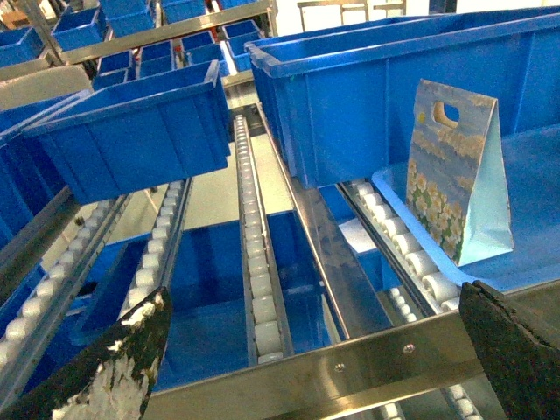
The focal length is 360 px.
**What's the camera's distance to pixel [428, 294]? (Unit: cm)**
33.1 cm.

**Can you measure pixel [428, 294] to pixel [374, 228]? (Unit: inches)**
5.3 in.

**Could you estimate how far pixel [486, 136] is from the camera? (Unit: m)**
0.276 m.

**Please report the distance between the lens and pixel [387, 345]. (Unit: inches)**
10.7 in.

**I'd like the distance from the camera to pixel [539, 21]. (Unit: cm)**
42.6 cm.

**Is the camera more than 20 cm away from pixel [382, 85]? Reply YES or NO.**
YES.

